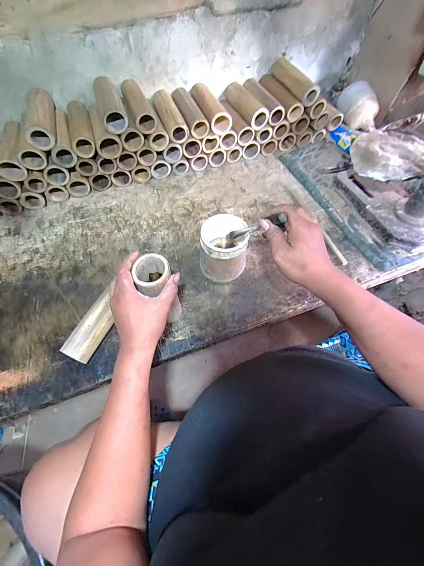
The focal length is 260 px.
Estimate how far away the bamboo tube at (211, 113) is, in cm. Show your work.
Edges: (197, 83), (226, 134)
True size: about 16.2 cm
Size in pixels = sqrt((226 - 197)^2 + (134 - 83)^2) = 59 px
Distance = focal length * true size / size in pixels = 260 * 16.2 / 59 = 71.4 cm
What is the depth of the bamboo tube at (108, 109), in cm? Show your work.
Edges: (99, 77), (121, 134)
True size: about 15.1 cm
Size in pixels = sqrt((121 - 99)^2 + (134 - 77)^2) = 61 px
Distance = focal length * true size / size in pixels = 260 * 15.1 / 61 = 64.4 cm
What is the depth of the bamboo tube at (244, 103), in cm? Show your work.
Edges: (228, 86), (265, 125)
True size: about 15.8 cm
Size in pixels = sqrt((265 - 228)^2 + (125 - 86)^2) = 54 px
Distance = focal length * true size / size in pixels = 260 * 15.8 / 54 = 76.1 cm
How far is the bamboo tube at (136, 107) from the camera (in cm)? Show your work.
Edges: (127, 79), (151, 133)
True size: about 15.2 cm
Size in pixels = sqrt((151 - 127)^2 + (133 - 79)^2) = 59 px
Distance = focal length * true size / size in pixels = 260 * 15.2 / 59 = 67.0 cm
